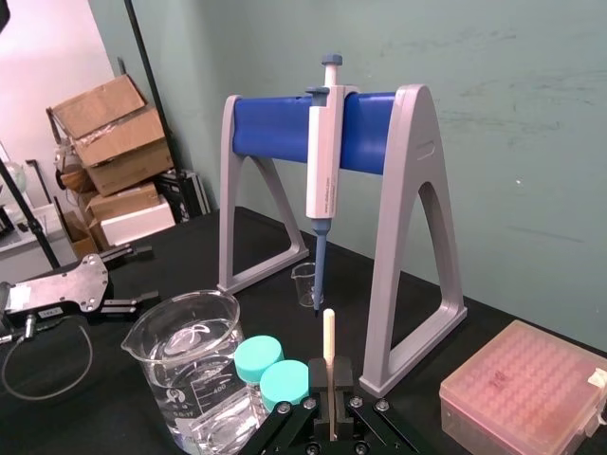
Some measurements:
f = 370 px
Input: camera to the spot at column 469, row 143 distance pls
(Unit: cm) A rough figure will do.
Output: 69
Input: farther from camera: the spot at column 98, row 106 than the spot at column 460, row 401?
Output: yes
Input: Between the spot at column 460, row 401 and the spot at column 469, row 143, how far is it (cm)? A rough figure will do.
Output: 54
